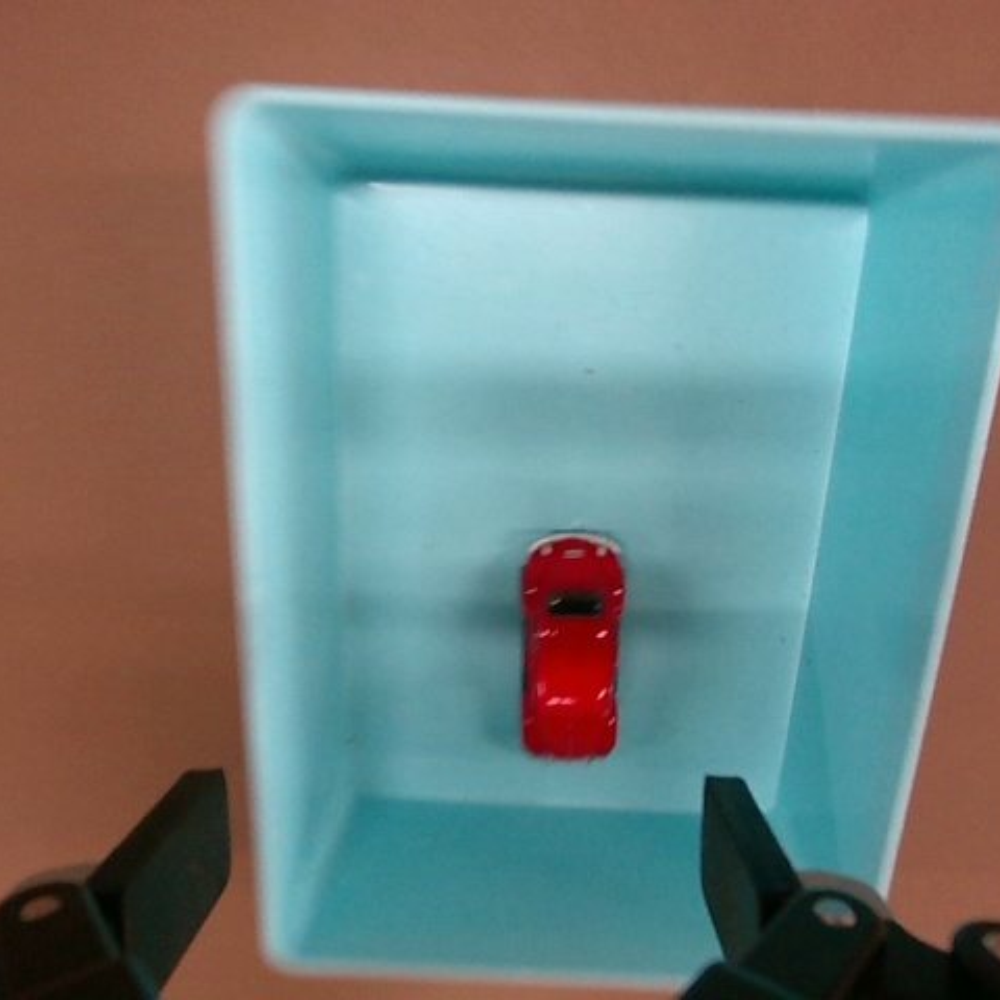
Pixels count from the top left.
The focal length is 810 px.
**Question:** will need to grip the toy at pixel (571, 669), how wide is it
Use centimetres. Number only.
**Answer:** 4.0

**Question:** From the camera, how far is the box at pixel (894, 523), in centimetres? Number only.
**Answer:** 30.3

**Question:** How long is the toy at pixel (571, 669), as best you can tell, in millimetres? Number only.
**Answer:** 99

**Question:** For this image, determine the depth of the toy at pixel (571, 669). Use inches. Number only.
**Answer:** 13.5

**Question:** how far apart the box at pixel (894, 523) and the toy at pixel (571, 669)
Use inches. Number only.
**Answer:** 5.5

